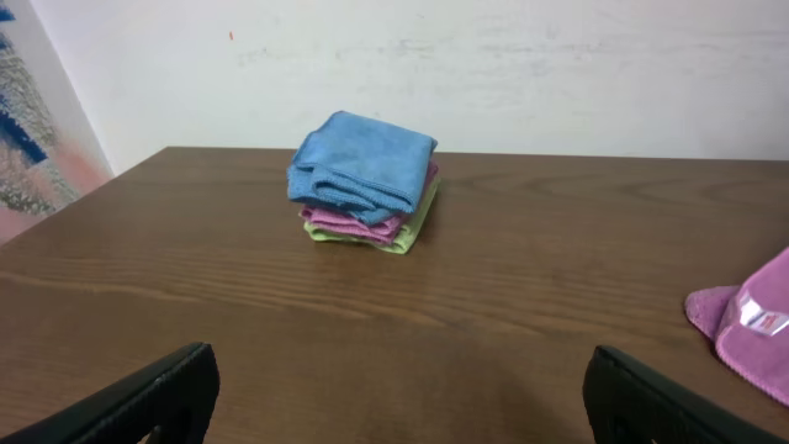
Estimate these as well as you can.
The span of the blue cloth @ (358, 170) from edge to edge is 12.7 cm.
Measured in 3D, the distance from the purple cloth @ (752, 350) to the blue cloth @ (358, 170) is 33.6 cm.
